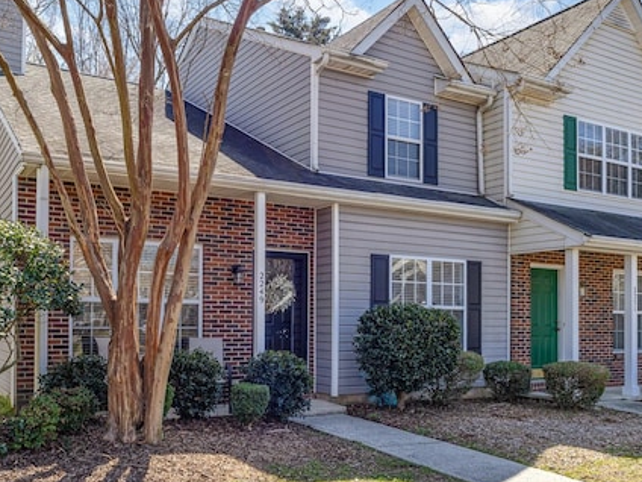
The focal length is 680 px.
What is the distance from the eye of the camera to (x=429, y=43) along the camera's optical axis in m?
11.9

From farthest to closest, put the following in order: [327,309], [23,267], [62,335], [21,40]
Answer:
1. [21,40]
2. [327,309]
3. [62,335]
4. [23,267]

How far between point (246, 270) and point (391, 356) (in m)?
2.34

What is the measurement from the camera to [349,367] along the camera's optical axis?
393 inches

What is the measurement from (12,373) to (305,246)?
4460 millimetres

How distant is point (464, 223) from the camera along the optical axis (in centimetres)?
1147

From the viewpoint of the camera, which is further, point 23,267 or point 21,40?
point 21,40

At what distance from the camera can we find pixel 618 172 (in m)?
13.9

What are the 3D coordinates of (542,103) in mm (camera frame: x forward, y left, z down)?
(12619, -3986, -2467)

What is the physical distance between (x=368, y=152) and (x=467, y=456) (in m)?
5.65

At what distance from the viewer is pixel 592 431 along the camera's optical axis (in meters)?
8.57

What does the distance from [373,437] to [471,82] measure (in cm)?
695

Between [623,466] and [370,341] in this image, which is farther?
[370,341]

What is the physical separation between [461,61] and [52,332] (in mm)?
8045

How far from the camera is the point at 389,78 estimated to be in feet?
37.6

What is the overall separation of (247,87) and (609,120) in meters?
7.10

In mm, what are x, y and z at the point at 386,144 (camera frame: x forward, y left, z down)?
(11432, -1084, -1593)

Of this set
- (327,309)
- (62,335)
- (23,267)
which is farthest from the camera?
(327,309)

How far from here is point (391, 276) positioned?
1058 centimetres

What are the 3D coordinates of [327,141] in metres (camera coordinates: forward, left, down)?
(10.79, -0.10, -1.56)

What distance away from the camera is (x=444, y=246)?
11210mm

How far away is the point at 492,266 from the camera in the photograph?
11769mm

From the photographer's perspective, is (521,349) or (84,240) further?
(521,349)
